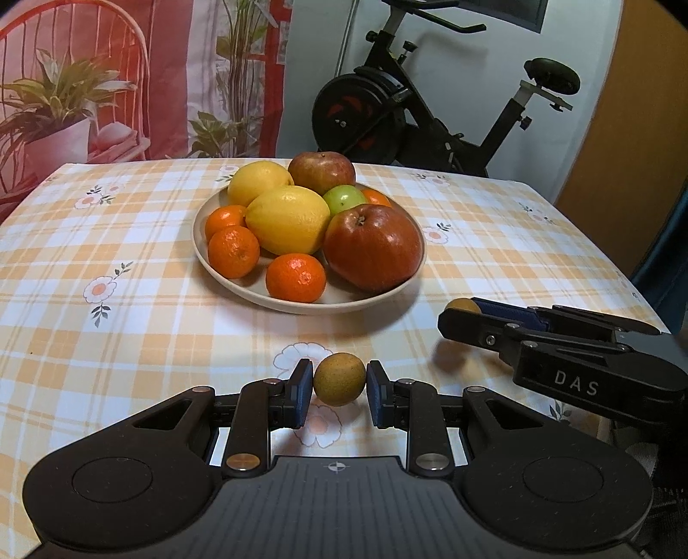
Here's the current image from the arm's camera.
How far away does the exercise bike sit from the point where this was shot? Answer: 1207 mm
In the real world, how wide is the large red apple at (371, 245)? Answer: 69 mm
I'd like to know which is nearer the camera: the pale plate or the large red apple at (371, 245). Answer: The large red apple
